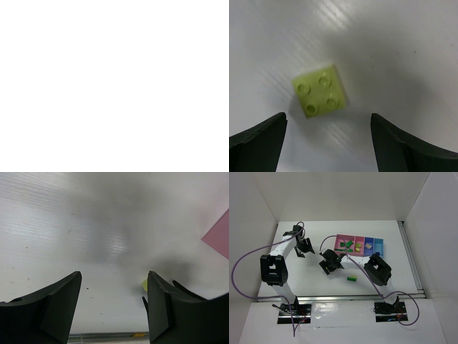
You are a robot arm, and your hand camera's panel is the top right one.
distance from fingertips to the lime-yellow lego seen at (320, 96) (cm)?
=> Distance is 2.6 cm.
